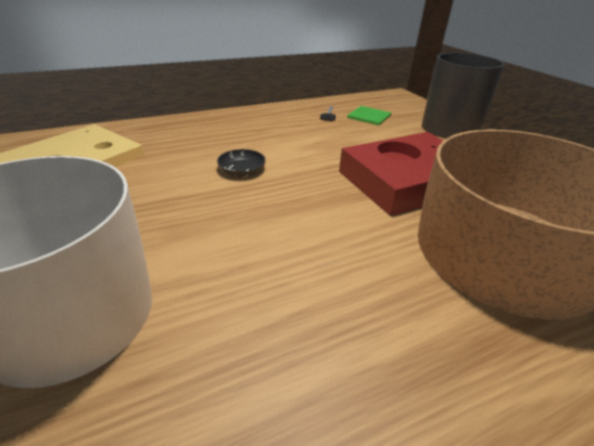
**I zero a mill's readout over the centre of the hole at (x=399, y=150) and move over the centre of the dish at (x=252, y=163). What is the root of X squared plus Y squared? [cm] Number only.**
16.8

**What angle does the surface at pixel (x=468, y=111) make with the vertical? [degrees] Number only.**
1

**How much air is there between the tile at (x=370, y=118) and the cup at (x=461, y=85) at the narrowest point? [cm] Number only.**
4.7

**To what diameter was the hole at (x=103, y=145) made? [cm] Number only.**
1.9

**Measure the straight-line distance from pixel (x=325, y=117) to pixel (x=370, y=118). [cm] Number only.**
6.6

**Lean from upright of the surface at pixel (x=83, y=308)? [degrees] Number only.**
2

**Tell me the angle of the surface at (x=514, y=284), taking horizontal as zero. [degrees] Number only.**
87

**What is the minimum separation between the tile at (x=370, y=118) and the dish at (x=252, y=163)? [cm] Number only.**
18.6

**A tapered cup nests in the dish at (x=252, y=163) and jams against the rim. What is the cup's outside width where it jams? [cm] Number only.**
4.8

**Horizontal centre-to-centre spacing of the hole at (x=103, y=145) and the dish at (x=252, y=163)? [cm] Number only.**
15.9

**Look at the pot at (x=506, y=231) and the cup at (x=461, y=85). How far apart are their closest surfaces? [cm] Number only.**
15.3

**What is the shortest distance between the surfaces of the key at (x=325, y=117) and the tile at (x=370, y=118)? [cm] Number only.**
1.6

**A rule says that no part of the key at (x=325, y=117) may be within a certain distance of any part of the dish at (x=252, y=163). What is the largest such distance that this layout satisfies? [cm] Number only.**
15.4

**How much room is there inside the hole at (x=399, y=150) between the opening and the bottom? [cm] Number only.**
1.4

